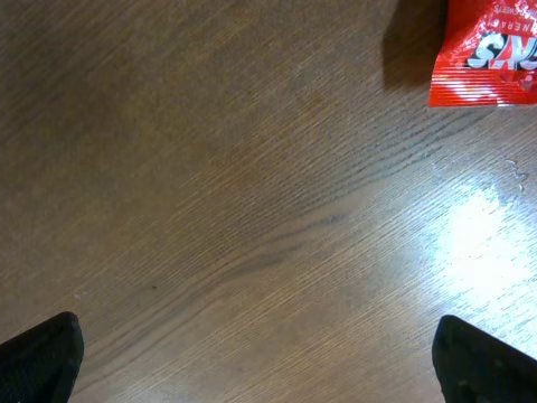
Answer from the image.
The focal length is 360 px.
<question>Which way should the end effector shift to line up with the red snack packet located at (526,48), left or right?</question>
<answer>Going by the photo, right.</answer>
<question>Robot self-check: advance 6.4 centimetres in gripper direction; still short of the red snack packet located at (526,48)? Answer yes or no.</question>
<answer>Yes</answer>
